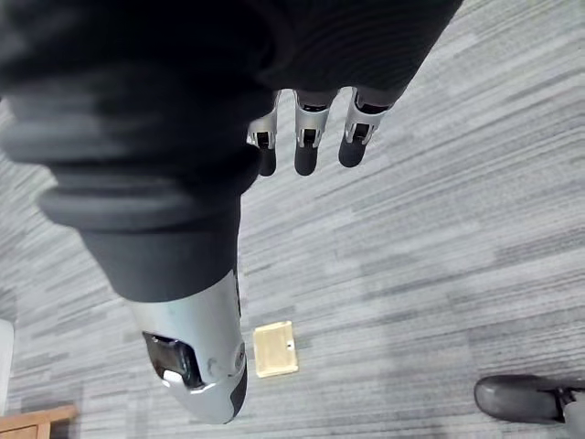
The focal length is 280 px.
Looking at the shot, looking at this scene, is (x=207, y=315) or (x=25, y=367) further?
(x=25, y=367)

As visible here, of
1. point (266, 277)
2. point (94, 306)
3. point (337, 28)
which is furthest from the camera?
point (94, 306)

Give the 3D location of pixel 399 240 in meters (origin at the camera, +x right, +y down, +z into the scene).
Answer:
(0.255, 0.023, 0.614)

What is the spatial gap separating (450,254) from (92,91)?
0.638 meters

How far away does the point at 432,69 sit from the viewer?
703 mm

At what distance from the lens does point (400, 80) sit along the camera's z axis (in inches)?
3.08

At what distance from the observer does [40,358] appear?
123.0cm

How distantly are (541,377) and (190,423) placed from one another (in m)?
0.802

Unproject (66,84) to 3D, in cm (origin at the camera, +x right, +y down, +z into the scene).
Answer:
(-3.1, -2.1, 3.9)

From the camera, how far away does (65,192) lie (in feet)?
0.162

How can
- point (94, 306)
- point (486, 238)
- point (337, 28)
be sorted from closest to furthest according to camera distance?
1. point (337, 28)
2. point (486, 238)
3. point (94, 306)

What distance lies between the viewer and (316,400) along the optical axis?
603 millimetres

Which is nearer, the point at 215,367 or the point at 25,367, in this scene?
the point at 215,367

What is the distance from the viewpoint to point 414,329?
0.553 meters

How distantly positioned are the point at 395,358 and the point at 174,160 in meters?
0.625

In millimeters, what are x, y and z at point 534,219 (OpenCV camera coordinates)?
(472, -20, 519)

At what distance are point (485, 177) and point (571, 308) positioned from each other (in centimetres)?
27.9

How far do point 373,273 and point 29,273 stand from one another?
1.944m

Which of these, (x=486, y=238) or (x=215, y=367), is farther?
(x=486, y=238)

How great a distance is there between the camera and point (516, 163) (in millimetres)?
557

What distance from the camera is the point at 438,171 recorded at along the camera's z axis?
2.044 ft

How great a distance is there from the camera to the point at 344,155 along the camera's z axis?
17.7 centimetres

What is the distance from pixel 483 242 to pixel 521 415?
29.9 centimetres
